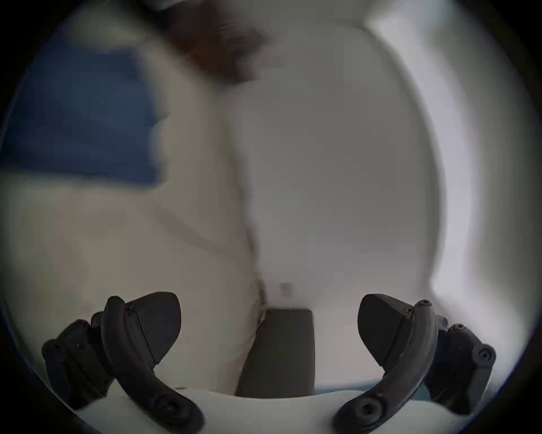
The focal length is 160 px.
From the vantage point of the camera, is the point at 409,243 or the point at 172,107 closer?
the point at 172,107

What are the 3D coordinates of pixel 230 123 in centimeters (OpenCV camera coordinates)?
(-25.6, -58.5, 87.3)

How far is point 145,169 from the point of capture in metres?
0.323

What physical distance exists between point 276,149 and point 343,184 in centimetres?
61.1

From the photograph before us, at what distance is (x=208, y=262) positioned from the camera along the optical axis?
25.80 inches

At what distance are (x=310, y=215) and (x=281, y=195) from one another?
28.9 cm

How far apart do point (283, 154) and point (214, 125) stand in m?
0.661

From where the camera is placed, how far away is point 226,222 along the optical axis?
855 mm

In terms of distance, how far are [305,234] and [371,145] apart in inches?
37.66

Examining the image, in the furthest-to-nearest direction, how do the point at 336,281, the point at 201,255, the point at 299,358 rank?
the point at 336,281 → the point at 299,358 → the point at 201,255

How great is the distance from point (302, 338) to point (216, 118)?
1650mm

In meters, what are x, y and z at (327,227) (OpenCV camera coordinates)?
(0.473, 0.086, 1.296)

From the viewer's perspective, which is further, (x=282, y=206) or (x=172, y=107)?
(x=282, y=206)

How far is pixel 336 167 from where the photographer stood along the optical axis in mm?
1175

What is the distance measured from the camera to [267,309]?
1470 mm

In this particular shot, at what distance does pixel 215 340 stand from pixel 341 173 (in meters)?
1.427

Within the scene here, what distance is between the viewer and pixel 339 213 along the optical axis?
125.2 centimetres

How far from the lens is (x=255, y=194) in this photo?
1.331 meters

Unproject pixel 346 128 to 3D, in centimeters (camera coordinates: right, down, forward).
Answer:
(61.0, -72.9, 108.6)

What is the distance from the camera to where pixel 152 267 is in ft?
1.134

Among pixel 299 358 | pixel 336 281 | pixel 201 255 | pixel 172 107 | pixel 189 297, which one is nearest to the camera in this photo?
pixel 172 107

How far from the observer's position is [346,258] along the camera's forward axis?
132.6 cm

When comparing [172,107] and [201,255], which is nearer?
[172,107]
